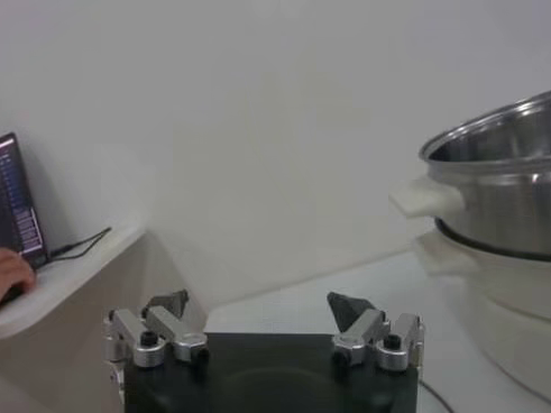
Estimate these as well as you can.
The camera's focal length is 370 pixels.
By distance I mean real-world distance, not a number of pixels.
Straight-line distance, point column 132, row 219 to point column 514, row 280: 0.601 m.
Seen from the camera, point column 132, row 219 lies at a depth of 0.684 m.
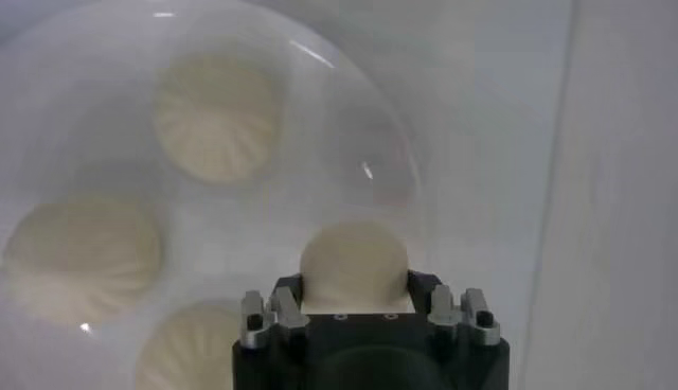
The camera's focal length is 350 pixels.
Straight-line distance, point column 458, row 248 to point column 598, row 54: 0.222 m.
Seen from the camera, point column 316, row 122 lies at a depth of 0.272 m.
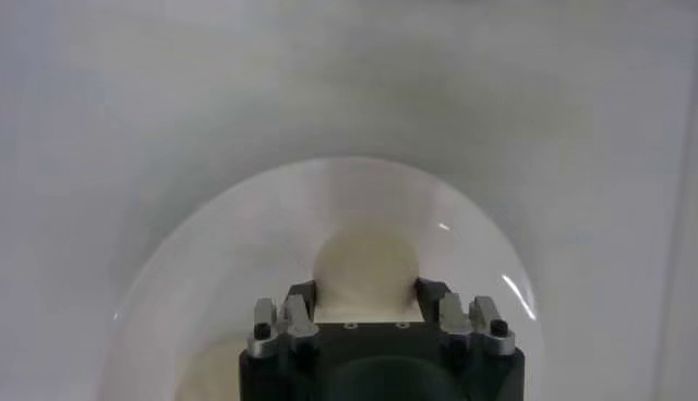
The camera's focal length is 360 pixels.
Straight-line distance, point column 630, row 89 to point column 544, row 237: 0.157 m.
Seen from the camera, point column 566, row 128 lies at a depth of 0.311 m.
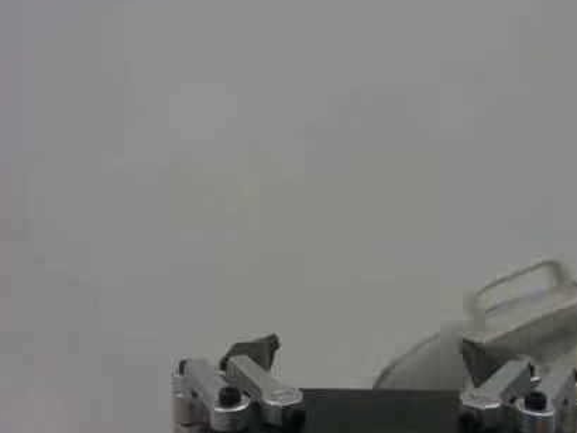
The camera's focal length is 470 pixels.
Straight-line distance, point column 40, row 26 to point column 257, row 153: 0.357 m.
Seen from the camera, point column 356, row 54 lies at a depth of 0.680 m.
